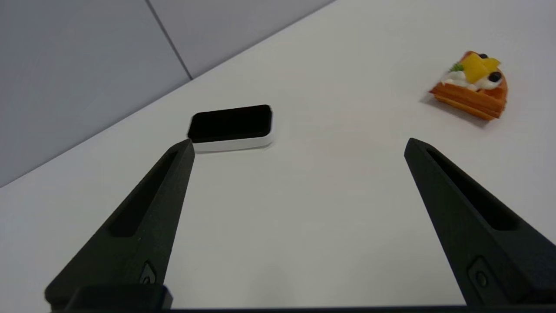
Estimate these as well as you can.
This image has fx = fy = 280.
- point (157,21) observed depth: 46 cm.
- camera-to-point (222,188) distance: 38 cm.
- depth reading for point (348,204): 33 cm.
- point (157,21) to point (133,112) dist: 17 cm.
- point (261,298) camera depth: 29 cm.
